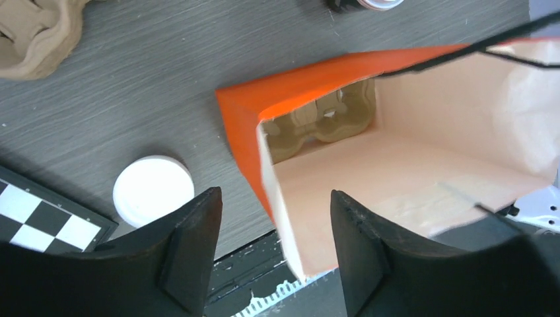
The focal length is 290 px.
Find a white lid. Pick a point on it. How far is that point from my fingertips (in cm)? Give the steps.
Where the fingertips would meet: pixel (275, 194), depth ~ 14.9 cm
White lid: pixel (154, 186), depth ~ 35.0 cm
Forward = object depth - fingertip depth = 35.0 - 14.9 = 20.1 cm
Right of the fingertips ~ -15.1 cm
Down from the fingertips ~ 1.4 cm
Straight-line distance = sqrt(forward**2 + right**2 + down**2) = sqrt(20.1**2 + (-15.1)**2 + 1.4**2) = 25.2 cm
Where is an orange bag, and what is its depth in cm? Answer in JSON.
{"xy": [455, 150], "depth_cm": 29.1}
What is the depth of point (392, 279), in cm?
7.0
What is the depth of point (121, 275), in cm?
5.7
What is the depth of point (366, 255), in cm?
9.0
